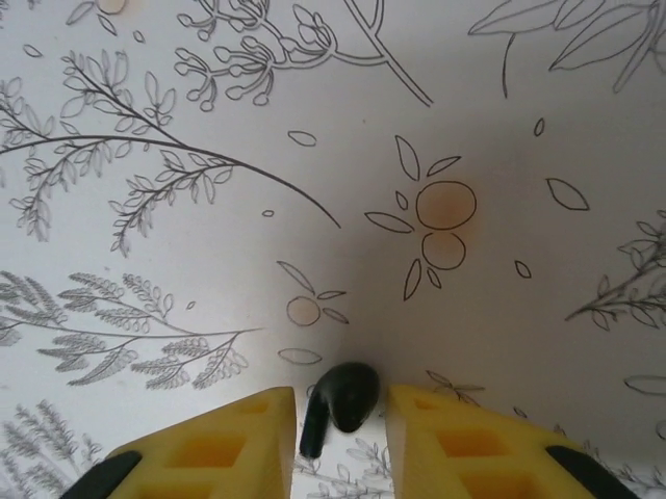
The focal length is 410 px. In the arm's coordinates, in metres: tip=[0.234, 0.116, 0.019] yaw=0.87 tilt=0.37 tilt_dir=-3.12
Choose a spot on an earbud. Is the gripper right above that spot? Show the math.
Earbud: pixel (343, 395)
Spot straight below the gripper: (341, 403)
Gap right in the picture: about 0.000 m
Gap up in the picture: about 0.001 m
Picture right, in the arm's axes = (cos(yaw), sin(yaw)) = (cos(0.87), sin(0.87)) = (0.645, 0.764)
Picture up, in the arm's axes = (-sin(yaw), cos(yaw)) = (-0.764, 0.645)
Move = gap right * picture right + gap up * picture up = 0.000 * (0.645, 0.764) + 0.001 * (-0.764, 0.645) = (-0.001, 0.001) m
New position = tip + move = (0.234, 0.116) + (-0.001, 0.001) = (0.233, 0.117) m
Distance to move = sqrt((-0.001)^2 + 0.001^2) = 0.001 m
Lined up (within 0.02 m)? 0.001 < 0.02, so yes
